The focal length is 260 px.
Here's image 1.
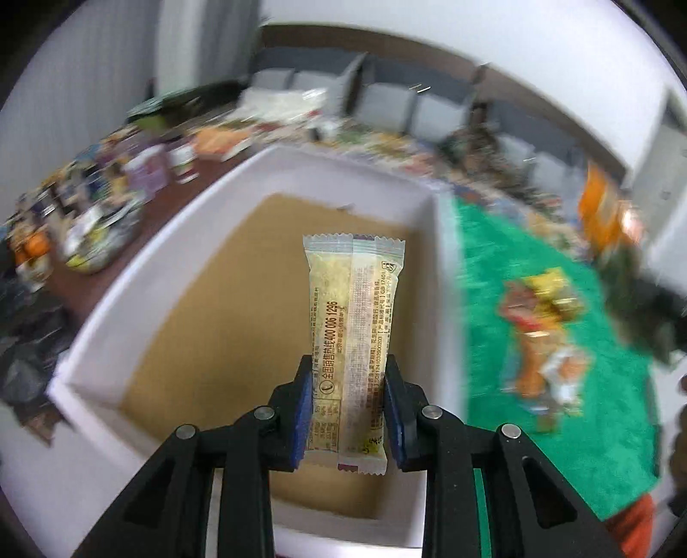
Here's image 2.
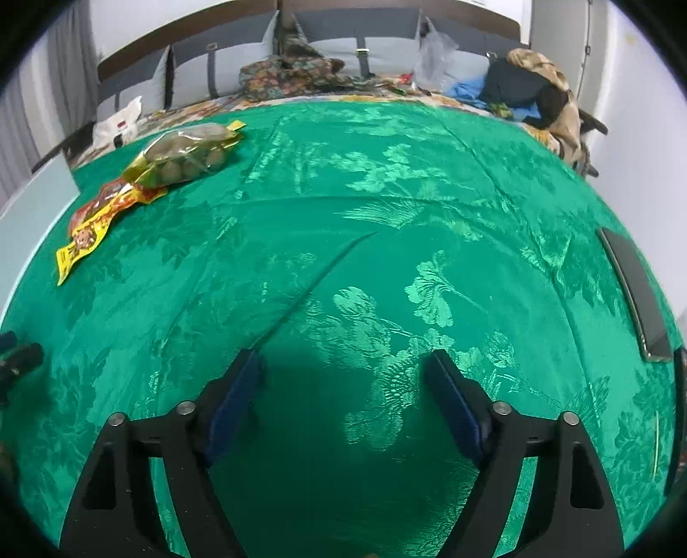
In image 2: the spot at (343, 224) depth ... 7 inches
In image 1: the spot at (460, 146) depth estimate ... 36 inches
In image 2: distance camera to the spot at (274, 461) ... 4 inches
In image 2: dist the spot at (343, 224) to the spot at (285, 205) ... 2 inches
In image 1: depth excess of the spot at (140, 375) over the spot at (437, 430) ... 6 inches
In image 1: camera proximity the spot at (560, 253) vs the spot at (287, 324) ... the spot at (287, 324)
